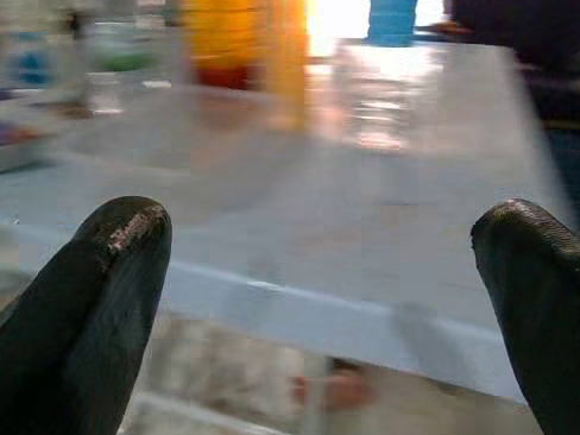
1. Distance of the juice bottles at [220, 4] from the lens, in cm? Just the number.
40.8
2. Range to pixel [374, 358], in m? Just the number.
0.241
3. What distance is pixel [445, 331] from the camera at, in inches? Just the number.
9.0
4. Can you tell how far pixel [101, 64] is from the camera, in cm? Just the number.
45.3
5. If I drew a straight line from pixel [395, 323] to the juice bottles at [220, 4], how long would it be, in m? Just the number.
0.313
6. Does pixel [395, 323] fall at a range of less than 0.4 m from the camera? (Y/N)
Y
